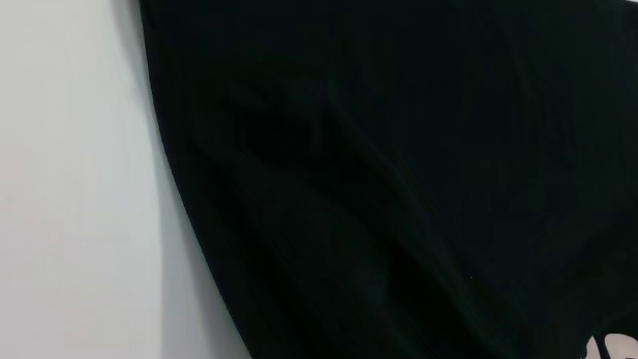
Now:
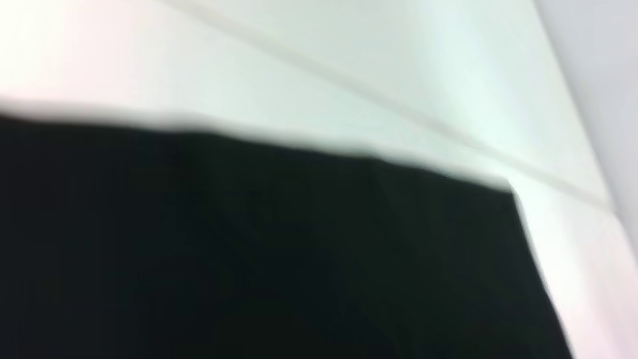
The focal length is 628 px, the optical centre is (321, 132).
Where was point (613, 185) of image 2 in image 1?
out of view
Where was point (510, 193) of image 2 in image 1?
out of view
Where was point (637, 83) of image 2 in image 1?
out of view
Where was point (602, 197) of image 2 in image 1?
out of view
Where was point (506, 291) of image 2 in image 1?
out of view
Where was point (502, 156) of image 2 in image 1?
out of view
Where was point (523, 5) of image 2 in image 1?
out of view
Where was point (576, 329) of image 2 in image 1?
out of view
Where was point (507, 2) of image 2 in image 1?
out of view
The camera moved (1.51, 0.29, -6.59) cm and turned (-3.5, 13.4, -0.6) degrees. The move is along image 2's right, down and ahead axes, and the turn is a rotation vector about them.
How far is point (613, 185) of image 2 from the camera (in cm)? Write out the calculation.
Match in image 1: out of view, so can't triangulate
Estimated depth: about 92.3 cm
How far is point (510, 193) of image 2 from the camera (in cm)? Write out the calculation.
Match in image 1: out of view, so can't triangulate
Estimated depth: about 63.9 cm
